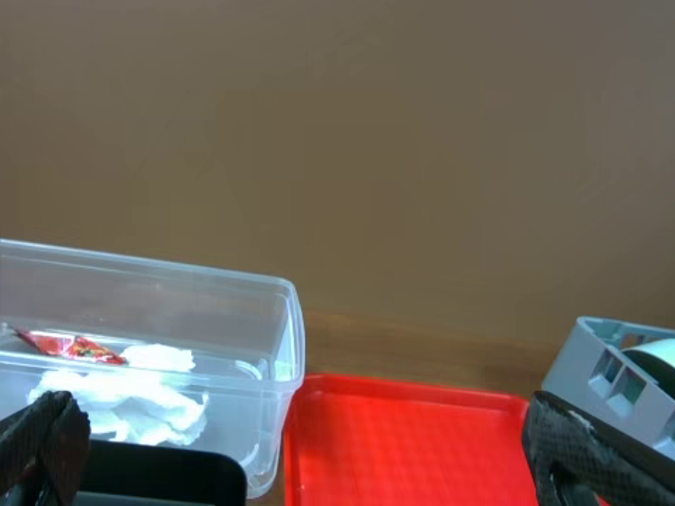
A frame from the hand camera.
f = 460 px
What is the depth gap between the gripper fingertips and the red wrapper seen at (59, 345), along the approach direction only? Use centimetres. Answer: Estimated 28.5cm.
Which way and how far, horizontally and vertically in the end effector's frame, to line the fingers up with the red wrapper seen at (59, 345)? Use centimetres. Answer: To line the gripper up with the red wrapper seen at (59, 345) in its own frame, it should move 23.8cm to the left and 20.0cm down.
